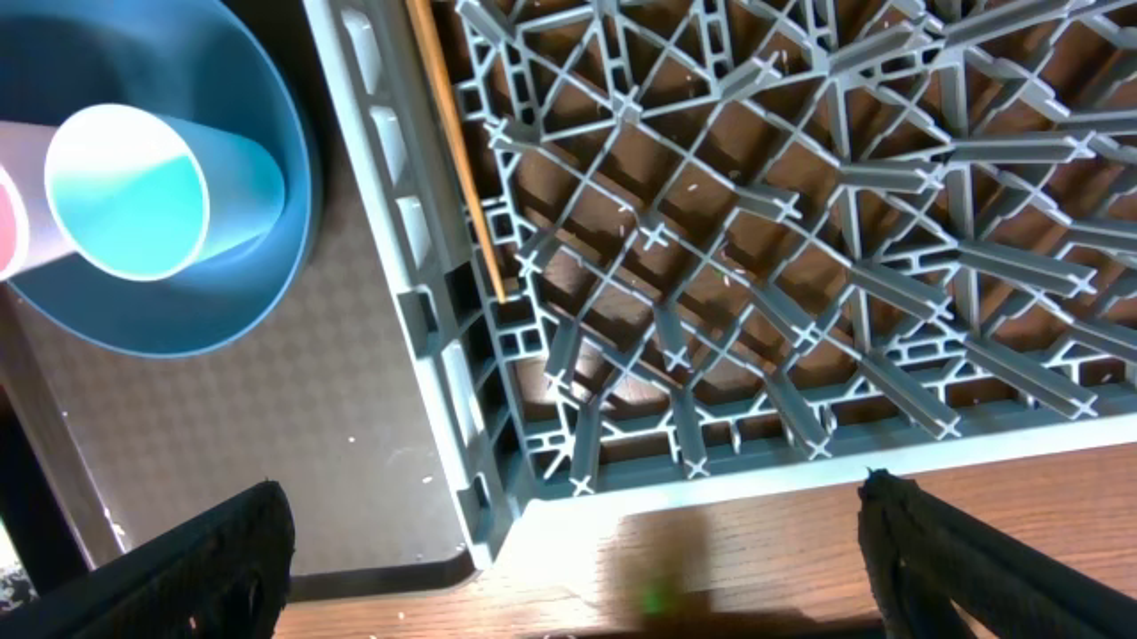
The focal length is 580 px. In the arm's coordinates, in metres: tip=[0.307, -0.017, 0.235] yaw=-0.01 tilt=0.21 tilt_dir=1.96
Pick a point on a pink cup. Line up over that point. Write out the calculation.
Pink cup: pixel (32, 242)
Where the gripper would land: (600, 285)
Gap right in the picture ≈ -0.261 m
Gap up in the picture ≈ 0.026 m
Picture right, in the arm's axes = (cos(yaw), sin(yaw)) = (cos(-0.01), sin(-0.01)) = (1.000, -0.010)
Picture up, in the arm's axes = (-sin(yaw), cos(yaw)) = (0.010, 1.000)
Move = gap right × picture right + gap up × picture up = -0.261 × (1.000, -0.010) + 0.026 × (0.010, 1.000) = (-0.261, 0.029) m
New position = tip + move = (0.307, -0.017) + (-0.261, 0.029) = (0.046, 0.012) m
Distance to move = √((-0.261)² + 0.029²) = 0.263 m
Lined up already (within 0.02 m)? 0.263 ≥ 0.02, so no
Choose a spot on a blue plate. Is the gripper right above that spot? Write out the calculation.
Blue plate: pixel (164, 55)
Where the gripper would land: (600, 285)
Gap right in the picture ≈ -0.247 m
Gap up in the picture ≈ 0.124 m
Picture right, in the arm's axes = (cos(yaw), sin(yaw)) = (cos(-0.01), sin(-0.01)) = (1.000, -0.010)
Picture up, in the arm's axes = (-sin(yaw), cos(yaw)) = (0.010, 1.000)
Move = gap right × picture right + gap up × picture up = -0.247 × (1.000, -0.010) + 0.124 × (0.010, 1.000) = (-0.246, 0.126) m
New position = tip + move = (0.307, -0.017) + (-0.246, 0.126) = (0.061, 0.109) m
Distance to move = √((-0.246)² + 0.126²) = 0.276 m
Lined up (within 0.02 m)? 0.276 ≥ 0.02, so no
